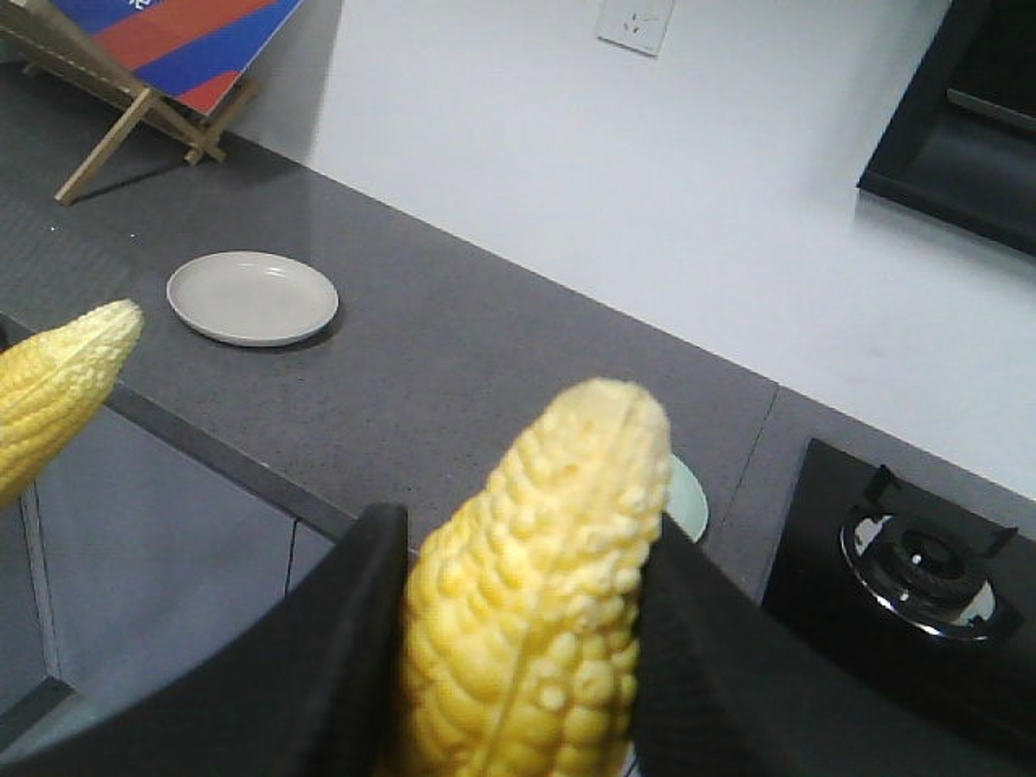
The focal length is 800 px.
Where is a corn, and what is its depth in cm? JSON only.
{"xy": [523, 590], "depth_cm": 9.6}
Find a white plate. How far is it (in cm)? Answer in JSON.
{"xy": [243, 298], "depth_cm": 100.5}
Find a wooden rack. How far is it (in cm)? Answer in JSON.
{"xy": [49, 39], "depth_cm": 104.5}
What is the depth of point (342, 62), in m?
1.255
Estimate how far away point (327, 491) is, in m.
0.789
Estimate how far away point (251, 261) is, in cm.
105.3
